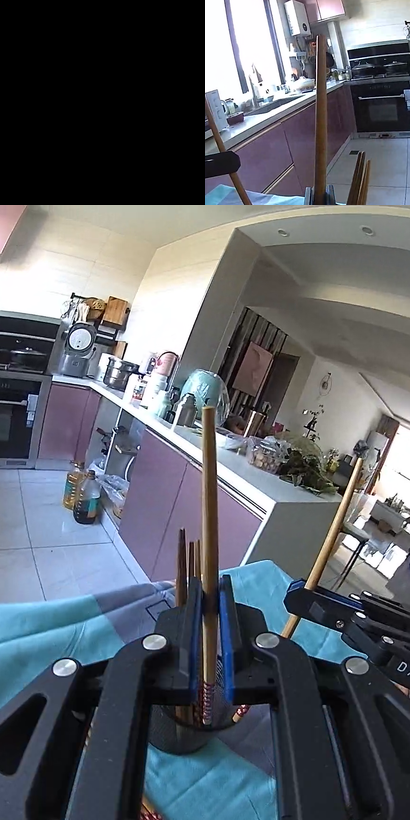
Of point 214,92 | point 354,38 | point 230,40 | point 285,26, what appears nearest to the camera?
point 214,92

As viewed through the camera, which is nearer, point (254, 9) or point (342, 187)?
point (342, 187)

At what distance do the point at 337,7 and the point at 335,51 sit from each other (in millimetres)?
728

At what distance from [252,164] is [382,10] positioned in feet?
8.786

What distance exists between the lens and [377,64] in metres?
2.476

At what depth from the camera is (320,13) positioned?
265.8 centimetres

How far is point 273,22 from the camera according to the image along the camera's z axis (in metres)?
2.472

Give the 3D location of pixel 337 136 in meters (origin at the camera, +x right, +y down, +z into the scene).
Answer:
(0.346, 0.397, 2.193)

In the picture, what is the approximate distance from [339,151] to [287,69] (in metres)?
1.255

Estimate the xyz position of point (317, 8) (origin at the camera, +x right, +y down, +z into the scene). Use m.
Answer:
(0.128, -1.427, 2.653)

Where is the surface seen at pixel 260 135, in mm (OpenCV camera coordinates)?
(-271, 185, 1066)

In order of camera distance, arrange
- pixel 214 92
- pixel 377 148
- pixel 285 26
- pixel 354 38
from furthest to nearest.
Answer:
pixel 354 38, pixel 285 26, pixel 377 148, pixel 214 92

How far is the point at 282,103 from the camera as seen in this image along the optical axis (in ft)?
6.138

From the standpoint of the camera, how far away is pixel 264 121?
1.114 m

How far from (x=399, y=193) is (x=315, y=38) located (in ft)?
8.155

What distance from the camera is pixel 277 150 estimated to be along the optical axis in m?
1.181

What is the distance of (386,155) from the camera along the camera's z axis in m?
1.932

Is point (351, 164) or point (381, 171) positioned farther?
point (351, 164)

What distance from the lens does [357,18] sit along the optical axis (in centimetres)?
269.6

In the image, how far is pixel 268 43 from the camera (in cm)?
244.4

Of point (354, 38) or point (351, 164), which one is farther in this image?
point (354, 38)

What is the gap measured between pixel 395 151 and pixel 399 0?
215.4cm

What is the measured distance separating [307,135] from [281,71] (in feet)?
4.279
